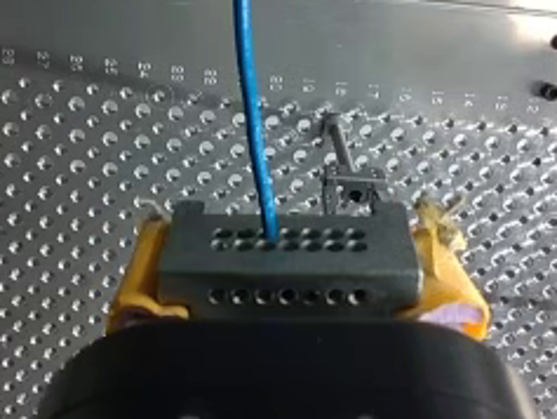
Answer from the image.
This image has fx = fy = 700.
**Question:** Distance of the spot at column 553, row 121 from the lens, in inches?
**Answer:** about 17.3 in

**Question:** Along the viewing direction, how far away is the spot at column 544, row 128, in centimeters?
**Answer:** about 44.2 cm

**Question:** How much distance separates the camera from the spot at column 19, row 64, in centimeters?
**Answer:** about 42.5 cm

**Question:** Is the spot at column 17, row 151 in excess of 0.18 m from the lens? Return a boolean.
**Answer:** true

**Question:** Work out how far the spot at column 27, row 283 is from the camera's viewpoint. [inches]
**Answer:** about 18.9 in

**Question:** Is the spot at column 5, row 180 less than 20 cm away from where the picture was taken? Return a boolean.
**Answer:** false

